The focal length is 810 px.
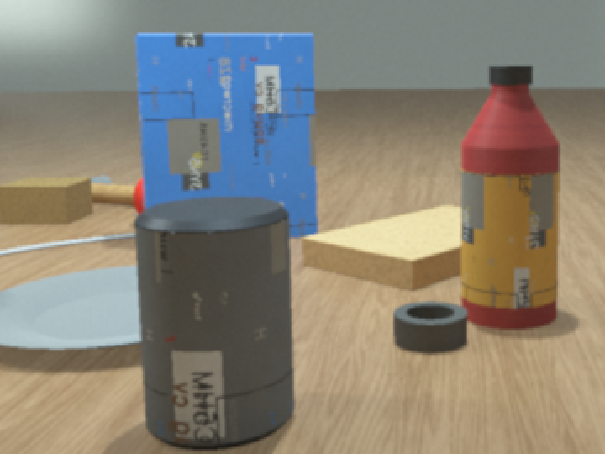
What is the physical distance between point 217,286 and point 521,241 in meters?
0.237

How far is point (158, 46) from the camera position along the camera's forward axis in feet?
2.565

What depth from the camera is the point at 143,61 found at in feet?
2.564

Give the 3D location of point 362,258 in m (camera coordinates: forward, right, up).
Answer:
(0.677, 0.051, -0.026)

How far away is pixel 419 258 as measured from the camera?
2.100ft

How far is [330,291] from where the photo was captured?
2.130ft

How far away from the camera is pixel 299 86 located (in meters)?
0.819

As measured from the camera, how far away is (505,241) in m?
0.529

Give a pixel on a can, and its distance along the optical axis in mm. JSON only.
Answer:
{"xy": [215, 320], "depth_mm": 381}

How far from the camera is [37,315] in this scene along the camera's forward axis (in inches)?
23.99

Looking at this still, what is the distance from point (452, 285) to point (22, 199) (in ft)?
1.773

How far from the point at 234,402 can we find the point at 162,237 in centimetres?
8.4

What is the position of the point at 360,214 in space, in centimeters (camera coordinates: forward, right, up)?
(96.4, 7.0, 1.5)

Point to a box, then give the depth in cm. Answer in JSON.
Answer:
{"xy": [229, 120], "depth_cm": 81.0}

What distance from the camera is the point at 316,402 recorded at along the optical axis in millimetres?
444
